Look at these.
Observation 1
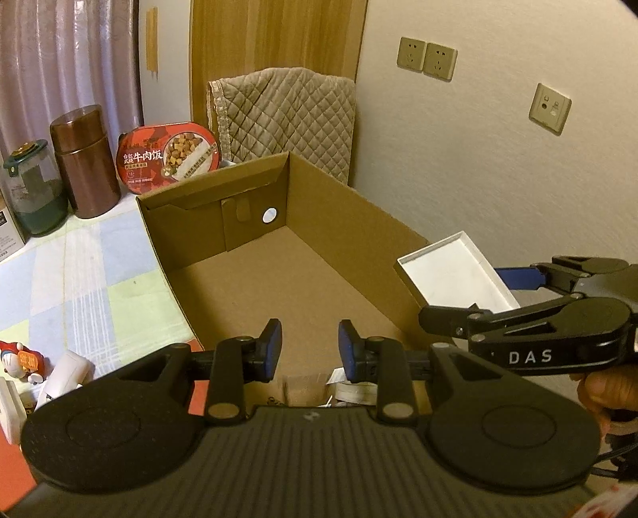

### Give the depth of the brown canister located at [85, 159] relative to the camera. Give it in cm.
38.9 cm

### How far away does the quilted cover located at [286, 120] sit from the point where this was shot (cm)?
67.2 cm

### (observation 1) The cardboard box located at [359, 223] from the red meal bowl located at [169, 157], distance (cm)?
38.2 cm

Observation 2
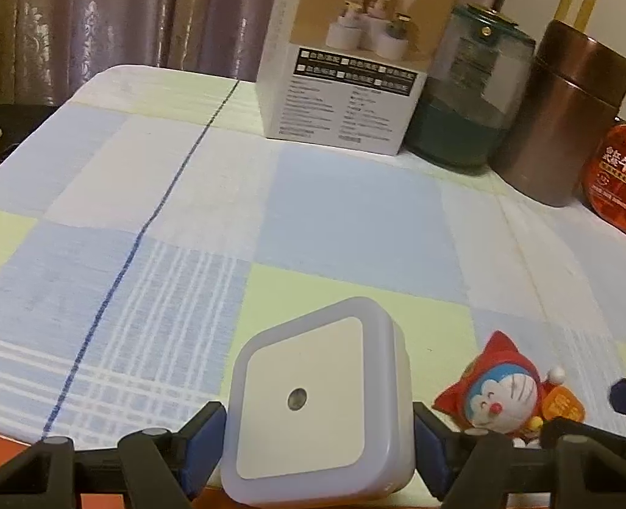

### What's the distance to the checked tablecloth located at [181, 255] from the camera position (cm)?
26.9 cm

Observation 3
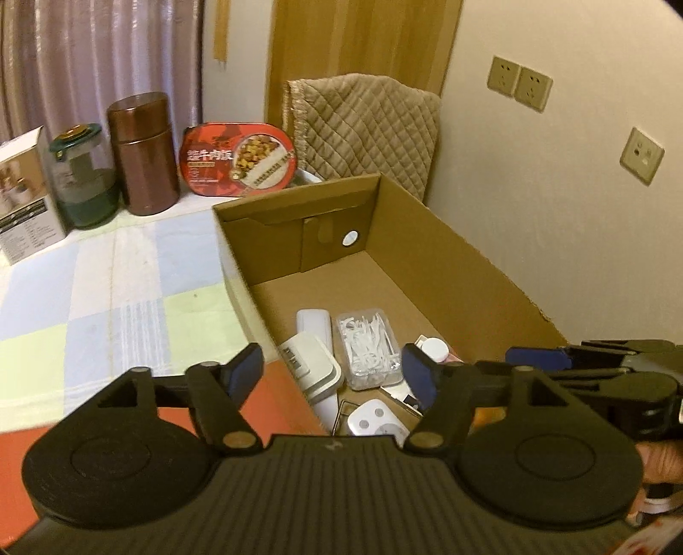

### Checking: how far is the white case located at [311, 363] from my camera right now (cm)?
29.0 cm

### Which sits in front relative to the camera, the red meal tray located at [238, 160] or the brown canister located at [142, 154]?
the brown canister

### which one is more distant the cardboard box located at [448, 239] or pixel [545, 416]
the cardboard box located at [448, 239]

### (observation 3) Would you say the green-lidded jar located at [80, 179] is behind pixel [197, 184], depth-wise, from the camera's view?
no

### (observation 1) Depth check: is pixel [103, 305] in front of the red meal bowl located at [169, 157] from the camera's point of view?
yes

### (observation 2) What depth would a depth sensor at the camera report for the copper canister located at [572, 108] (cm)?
40.2 cm

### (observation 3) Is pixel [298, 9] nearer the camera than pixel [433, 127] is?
yes

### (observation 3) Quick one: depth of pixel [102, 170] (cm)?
40.5 cm

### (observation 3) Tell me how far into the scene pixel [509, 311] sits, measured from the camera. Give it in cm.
27.6 cm

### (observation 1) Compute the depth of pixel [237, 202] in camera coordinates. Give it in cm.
38.0 cm

